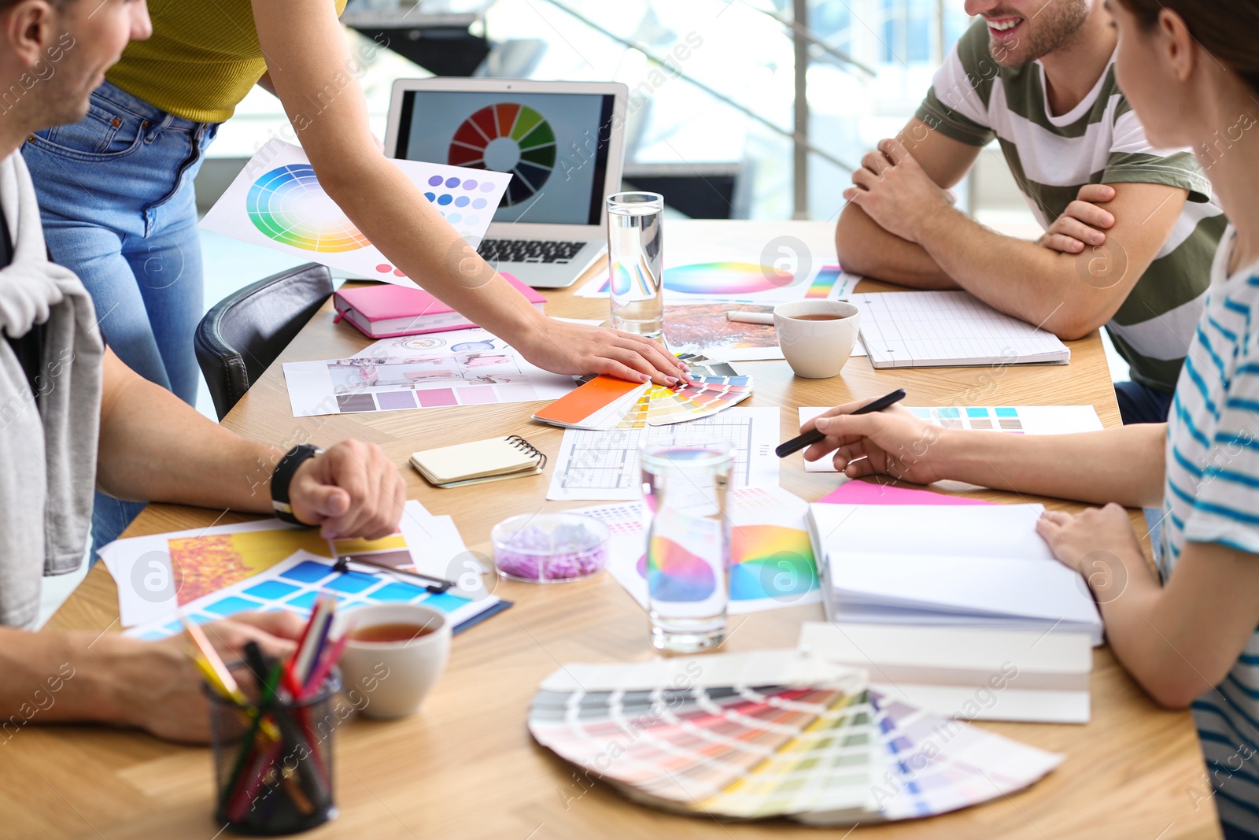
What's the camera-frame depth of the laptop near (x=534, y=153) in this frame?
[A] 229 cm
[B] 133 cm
[A]
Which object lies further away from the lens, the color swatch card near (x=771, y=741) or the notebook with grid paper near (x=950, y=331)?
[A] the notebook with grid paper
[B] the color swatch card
[A]
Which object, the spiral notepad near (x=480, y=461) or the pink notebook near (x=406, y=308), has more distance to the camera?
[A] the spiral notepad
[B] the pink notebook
[B]
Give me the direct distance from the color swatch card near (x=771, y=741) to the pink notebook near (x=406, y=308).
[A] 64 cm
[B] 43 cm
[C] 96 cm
[C]
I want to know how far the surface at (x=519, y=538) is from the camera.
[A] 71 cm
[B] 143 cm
[B]
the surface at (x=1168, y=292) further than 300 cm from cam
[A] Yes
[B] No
[B]
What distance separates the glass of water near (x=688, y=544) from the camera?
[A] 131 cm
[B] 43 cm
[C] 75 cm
[A]
